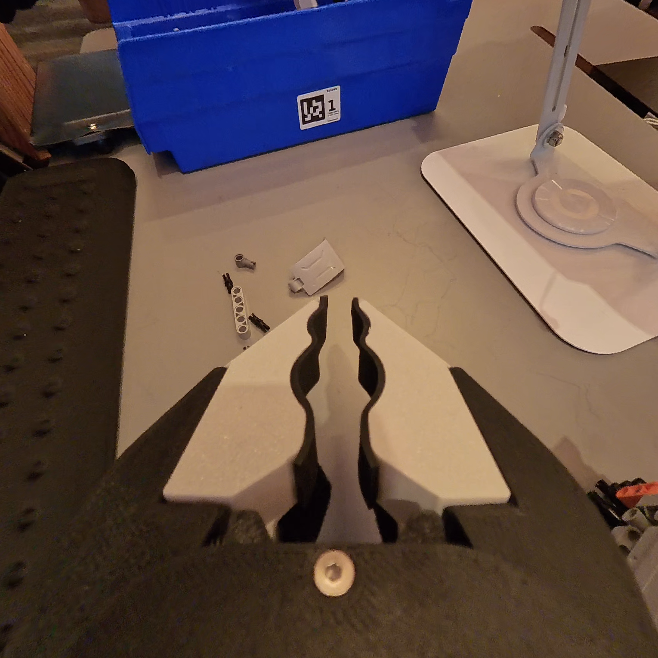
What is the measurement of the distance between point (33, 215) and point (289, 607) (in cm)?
33.4

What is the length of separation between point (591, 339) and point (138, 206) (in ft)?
1.178

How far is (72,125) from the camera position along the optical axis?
331mm

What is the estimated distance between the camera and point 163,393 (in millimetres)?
213

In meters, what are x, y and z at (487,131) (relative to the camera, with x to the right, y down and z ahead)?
(0.160, -0.197, 0.343)

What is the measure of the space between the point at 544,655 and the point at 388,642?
0.062ft

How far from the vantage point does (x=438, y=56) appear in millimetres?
312

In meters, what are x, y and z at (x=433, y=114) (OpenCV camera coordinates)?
(0.111, -0.224, 0.361)

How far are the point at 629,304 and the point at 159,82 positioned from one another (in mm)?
363

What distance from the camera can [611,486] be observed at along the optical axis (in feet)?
0.554

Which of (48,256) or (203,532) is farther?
(48,256)

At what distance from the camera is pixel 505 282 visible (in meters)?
0.246

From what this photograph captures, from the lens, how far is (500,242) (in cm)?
26.3

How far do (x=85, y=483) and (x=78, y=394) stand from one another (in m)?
0.049

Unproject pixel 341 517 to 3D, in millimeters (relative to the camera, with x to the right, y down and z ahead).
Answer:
(7, 96, 174)

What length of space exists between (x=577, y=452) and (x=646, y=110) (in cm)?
39.8

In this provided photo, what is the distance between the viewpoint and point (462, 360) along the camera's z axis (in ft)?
0.709

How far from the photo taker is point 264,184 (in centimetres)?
31.3

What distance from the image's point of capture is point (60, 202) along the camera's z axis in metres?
0.275
